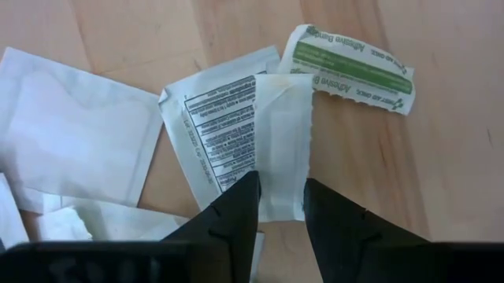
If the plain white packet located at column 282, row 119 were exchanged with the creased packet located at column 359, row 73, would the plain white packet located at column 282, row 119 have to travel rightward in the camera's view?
yes
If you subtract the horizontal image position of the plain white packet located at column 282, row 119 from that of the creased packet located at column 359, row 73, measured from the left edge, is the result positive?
yes
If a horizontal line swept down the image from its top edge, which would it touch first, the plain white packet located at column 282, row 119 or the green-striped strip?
the green-striped strip
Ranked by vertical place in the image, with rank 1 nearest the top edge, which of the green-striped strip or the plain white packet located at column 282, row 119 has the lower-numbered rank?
the green-striped strip
